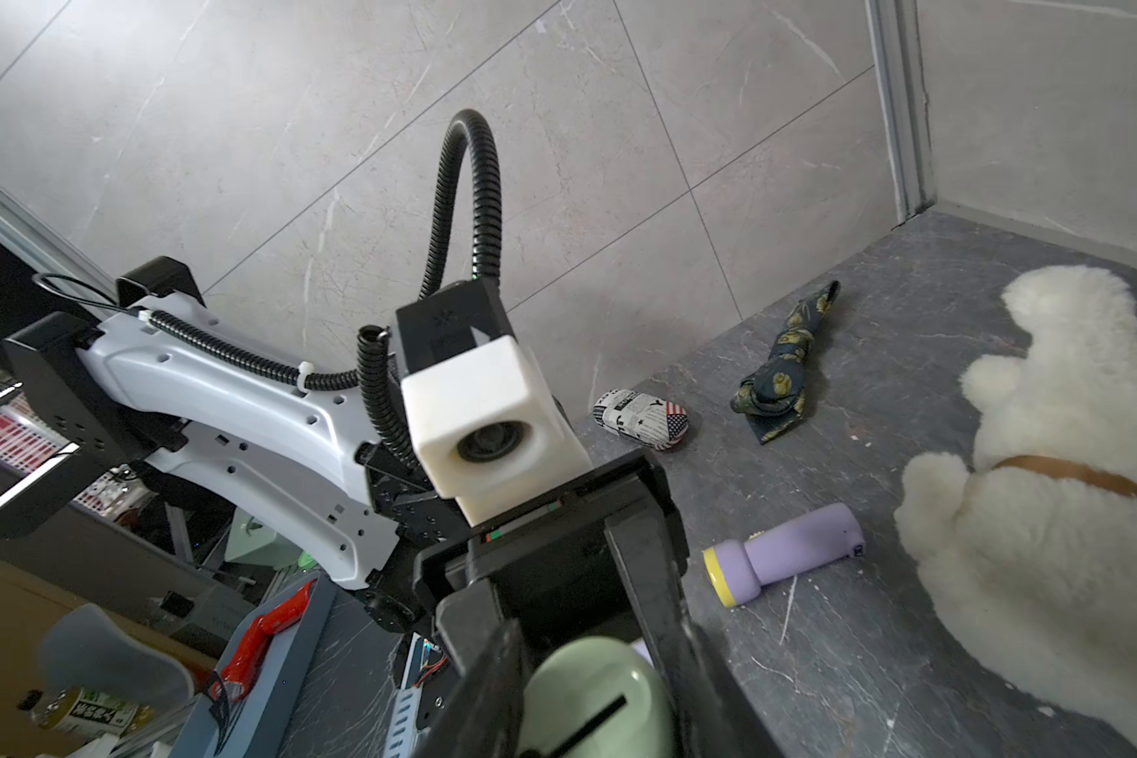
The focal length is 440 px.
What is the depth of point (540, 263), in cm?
64.3
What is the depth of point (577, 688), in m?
0.088
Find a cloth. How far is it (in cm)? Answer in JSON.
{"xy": [767, 398], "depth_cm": 47.4}
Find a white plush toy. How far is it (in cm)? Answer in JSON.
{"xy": [1064, 569], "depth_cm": 20.6}
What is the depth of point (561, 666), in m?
0.091
